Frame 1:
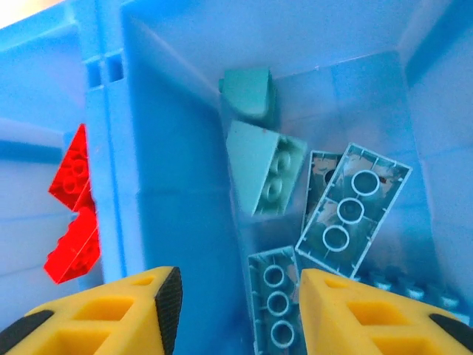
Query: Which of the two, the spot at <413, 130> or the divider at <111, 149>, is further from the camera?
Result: the spot at <413, 130>
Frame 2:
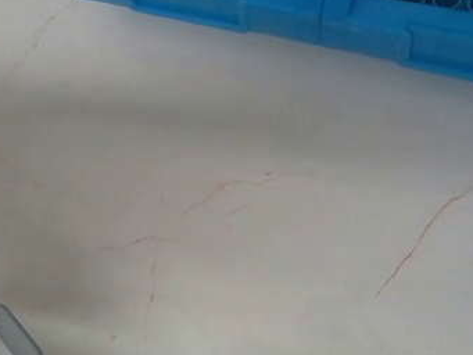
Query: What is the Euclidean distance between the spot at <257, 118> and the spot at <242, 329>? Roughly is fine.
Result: roughly 12 centimetres
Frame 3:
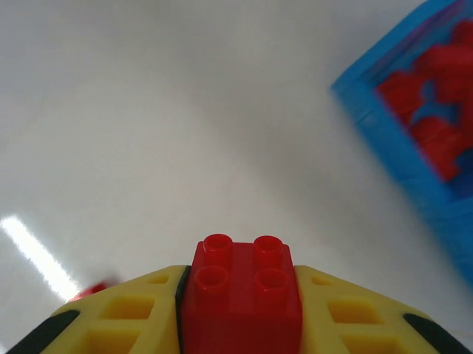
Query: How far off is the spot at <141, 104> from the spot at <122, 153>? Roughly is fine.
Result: roughly 5 centimetres
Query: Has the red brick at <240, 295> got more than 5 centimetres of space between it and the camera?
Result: yes
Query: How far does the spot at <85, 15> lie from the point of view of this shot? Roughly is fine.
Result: roughly 30 centimetres
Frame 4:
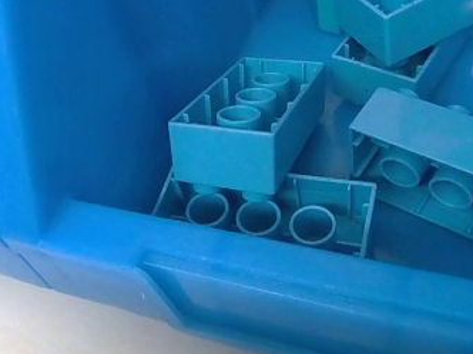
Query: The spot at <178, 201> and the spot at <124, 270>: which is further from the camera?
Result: the spot at <178, 201>
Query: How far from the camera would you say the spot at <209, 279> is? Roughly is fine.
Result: roughly 12 centimetres
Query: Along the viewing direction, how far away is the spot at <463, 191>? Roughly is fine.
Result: roughly 16 centimetres
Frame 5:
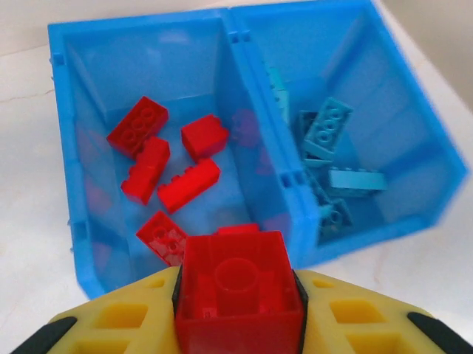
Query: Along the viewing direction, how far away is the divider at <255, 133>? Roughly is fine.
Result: roughly 24 centimetres
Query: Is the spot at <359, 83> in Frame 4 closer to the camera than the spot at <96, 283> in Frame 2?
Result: yes
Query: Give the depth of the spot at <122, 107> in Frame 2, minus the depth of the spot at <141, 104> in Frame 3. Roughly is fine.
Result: 5 centimetres
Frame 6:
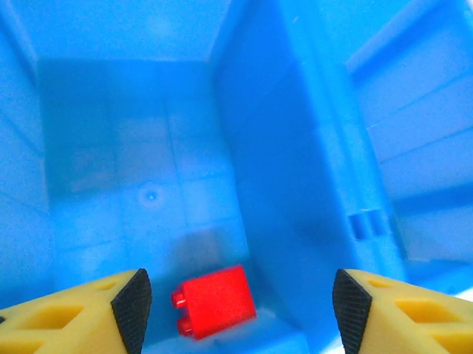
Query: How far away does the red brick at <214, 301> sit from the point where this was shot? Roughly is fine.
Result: roughly 17 centimetres
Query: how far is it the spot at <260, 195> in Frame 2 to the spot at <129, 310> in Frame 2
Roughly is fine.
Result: roughly 10 centimetres
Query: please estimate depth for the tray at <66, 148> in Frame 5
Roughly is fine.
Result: roughly 20 centimetres
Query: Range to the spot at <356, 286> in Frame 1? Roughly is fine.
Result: roughly 8 centimetres
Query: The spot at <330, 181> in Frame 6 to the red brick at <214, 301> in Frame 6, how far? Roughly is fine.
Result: roughly 10 centimetres
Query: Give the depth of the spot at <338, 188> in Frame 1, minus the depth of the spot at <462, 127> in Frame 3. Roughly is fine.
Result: -14 centimetres
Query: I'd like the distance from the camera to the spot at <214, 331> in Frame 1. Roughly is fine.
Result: roughly 15 centimetres
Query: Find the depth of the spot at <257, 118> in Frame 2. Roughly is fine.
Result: roughly 33 centimetres
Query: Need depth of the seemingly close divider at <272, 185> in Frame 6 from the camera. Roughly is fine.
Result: roughly 17 centimetres
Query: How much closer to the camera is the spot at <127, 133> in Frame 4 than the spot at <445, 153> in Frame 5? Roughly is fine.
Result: 9 centimetres
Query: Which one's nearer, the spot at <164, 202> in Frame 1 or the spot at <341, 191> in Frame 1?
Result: the spot at <164, 202> in Frame 1
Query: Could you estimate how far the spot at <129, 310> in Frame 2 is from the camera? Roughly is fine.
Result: roughly 31 centimetres
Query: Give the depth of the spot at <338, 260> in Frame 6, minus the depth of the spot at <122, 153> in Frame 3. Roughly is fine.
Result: -15 centimetres
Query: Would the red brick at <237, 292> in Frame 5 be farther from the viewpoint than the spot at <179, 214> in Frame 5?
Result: no
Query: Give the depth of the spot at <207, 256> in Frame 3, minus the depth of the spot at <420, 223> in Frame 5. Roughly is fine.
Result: -19 centimetres
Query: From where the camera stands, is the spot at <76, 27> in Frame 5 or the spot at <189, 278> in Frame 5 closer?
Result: the spot at <189, 278> in Frame 5
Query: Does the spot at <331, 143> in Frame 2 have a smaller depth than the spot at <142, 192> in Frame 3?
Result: no
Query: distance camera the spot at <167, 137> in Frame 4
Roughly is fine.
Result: roughly 18 centimetres
